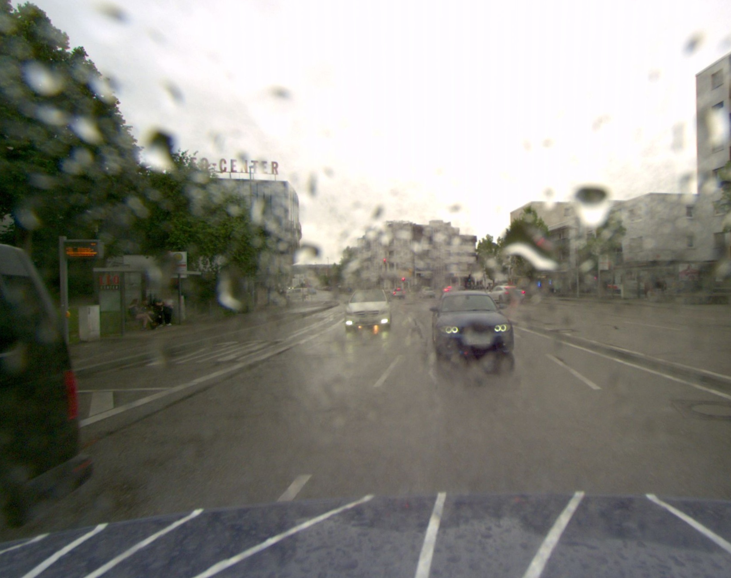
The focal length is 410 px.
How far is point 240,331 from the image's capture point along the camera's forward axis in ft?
58.0

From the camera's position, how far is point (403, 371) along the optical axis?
26.5 feet

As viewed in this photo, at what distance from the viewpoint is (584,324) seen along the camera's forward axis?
13.6 metres

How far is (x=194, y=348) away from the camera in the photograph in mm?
13739

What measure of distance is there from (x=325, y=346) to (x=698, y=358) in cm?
958

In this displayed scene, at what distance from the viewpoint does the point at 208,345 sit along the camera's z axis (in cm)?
1430

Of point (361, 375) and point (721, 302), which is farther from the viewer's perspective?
point (721, 302)

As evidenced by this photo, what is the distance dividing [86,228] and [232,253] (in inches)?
314

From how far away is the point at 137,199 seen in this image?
25.8 m

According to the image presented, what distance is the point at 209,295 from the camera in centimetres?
2686

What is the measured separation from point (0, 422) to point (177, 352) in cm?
1060

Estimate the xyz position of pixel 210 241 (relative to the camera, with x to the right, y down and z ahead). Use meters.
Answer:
(-8.19, -2.60, 24.73)

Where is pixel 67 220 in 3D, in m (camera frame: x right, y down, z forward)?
(-16.10, -3.82, 26.46)

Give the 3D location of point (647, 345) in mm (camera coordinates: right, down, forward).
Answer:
(6989, 1395, 8929)

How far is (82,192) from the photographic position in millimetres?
24234

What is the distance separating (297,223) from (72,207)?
1959 centimetres

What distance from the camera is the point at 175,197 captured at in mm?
26266

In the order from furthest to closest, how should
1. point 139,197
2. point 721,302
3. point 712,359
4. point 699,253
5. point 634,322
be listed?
point 699,253 > point 139,197 > point 721,302 > point 634,322 > point 712,359

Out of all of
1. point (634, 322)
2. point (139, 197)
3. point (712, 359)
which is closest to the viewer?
point (712, 359)

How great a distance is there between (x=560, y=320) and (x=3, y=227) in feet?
98.7

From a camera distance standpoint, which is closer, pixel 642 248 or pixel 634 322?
pixel 634 322

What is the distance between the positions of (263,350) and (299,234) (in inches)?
1389

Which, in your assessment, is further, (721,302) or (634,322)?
(721,302)
